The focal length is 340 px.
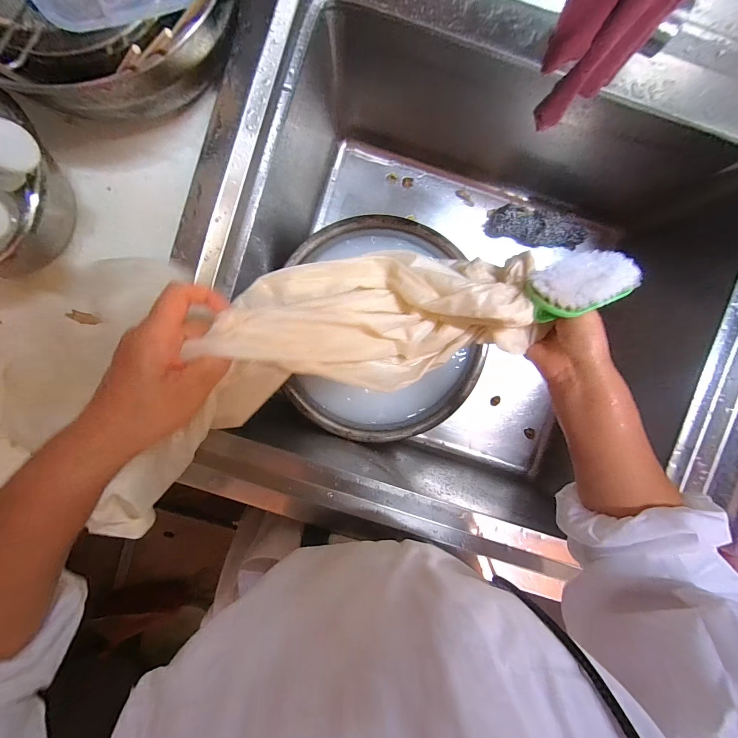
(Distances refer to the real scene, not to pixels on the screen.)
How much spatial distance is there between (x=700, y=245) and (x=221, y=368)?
23.96 inches

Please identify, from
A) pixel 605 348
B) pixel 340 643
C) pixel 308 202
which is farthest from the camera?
pixel 308 202

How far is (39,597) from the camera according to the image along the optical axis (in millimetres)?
212

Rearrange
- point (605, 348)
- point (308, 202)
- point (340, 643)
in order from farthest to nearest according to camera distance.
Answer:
point (308, 202)
point (605, 348)
point (340, 643)

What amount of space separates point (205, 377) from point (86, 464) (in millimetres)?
82

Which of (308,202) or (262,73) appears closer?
(262,73)

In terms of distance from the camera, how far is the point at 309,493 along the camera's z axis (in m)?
0.394

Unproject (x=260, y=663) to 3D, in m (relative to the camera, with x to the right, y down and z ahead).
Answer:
(-0.054, 0.147, 0.167)

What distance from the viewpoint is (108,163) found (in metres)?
0.418

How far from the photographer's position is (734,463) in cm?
39.4

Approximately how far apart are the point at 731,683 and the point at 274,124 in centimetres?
57.1

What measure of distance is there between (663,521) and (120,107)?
61.7 cm

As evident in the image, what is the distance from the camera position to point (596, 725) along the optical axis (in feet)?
0.501

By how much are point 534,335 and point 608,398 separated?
0.088 m

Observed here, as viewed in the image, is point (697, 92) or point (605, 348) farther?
point (697, 92)

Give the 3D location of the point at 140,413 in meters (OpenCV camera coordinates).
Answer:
(-0.141, 0.027, 0.207)

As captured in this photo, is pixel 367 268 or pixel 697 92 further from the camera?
pixel 697 92

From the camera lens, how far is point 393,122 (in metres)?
0.587

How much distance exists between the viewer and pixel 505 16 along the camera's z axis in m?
0.370

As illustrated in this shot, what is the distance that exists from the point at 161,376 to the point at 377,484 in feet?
0.884

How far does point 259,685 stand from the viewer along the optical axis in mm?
158

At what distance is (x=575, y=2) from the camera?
20.3 centimetres

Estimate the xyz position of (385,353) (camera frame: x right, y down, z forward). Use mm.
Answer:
(17, -16, 360)
